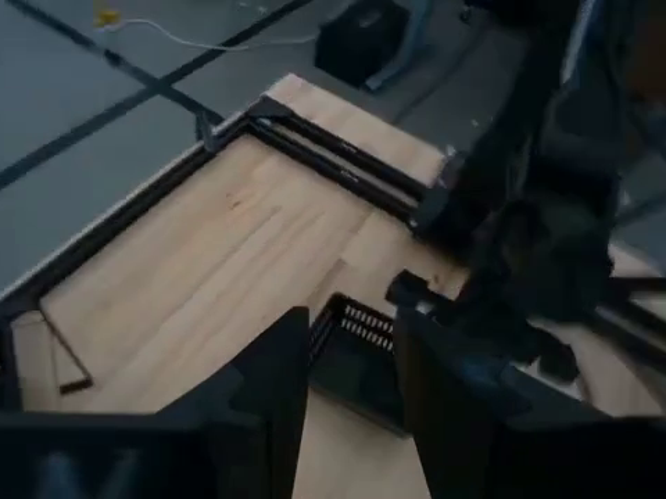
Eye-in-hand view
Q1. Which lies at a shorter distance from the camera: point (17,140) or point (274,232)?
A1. point (274,232)

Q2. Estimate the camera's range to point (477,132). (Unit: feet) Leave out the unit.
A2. 7.4

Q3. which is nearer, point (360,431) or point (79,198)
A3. point (360,431)

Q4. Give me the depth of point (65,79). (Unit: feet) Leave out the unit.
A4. 6.4

